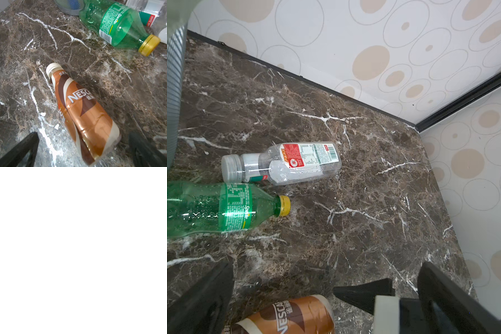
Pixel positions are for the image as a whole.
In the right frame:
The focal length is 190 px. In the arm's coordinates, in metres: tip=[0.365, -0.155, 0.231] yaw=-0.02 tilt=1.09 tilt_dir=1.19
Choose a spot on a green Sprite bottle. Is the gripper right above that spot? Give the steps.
Green Sprite bottle: pixel (209, 209)
Going straight down, the gripper lands at: (233, 276)
Gap right in the picture ~ -0.051 m
Gap up in the picture ~ 0.064 m
Picture right, in the arm's axes = (cos(yaw), sin(yaw)) = (cos(-0.02), sin(-0.02)) = (1.000, -0.020)
Picture up, in the arm's axes = (-sin(yaw), cos(yaw)) = (0.020, 1.000)
Move = gap right * picture right + gap up * picture up = -0.051 * (1.000, -0.020) + 0.064 * (0.020, 1.000) = (-0.050, 0.065) m
Goal = tip + move = (0.365, -0.155) + (-0.050, 0.065) = (0.315, -0.090) m
Distance to move = sqrt((-0.050)**2 + 0.065**2) = 0.082 m
Lined up (within 0.02 m)? 0.082 >= 0.02, so no
